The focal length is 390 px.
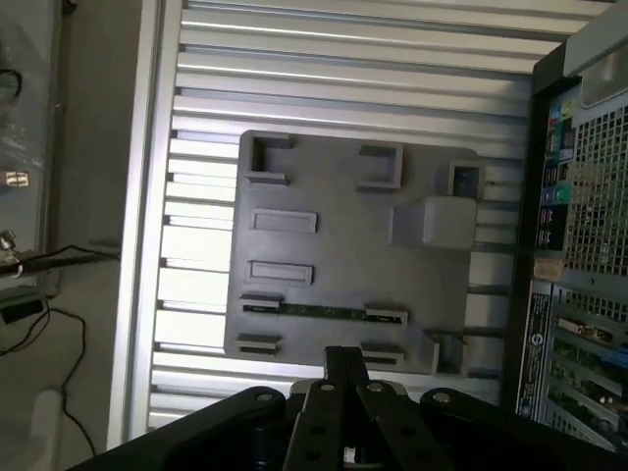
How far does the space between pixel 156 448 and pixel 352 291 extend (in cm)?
28.0

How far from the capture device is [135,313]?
36.5cm

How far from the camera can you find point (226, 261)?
0.357 m

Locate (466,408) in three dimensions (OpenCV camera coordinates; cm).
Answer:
(3.9, 4.2, 9.6)

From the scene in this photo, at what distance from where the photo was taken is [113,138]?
1190 mm

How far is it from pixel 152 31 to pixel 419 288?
1.120 ft

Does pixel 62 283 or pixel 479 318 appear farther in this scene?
pixel 62 283

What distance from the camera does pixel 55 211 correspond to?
119.1cm

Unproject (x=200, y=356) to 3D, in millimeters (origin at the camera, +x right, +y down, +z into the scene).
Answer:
(-105, 109, 360)

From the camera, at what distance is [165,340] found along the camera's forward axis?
36.0cm

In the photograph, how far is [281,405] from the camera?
9.9cm

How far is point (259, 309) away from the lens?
12.96 inches

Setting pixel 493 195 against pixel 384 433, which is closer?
pixel 384 433

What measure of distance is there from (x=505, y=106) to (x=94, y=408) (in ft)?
4.667

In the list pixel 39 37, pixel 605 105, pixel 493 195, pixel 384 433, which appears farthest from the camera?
pixel 39 37

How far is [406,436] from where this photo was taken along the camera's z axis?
3.18 inches

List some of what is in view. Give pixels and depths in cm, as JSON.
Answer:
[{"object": "grey fixture plate", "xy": [342, 250], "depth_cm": 34.8}]

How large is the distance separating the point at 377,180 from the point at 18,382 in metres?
1.461
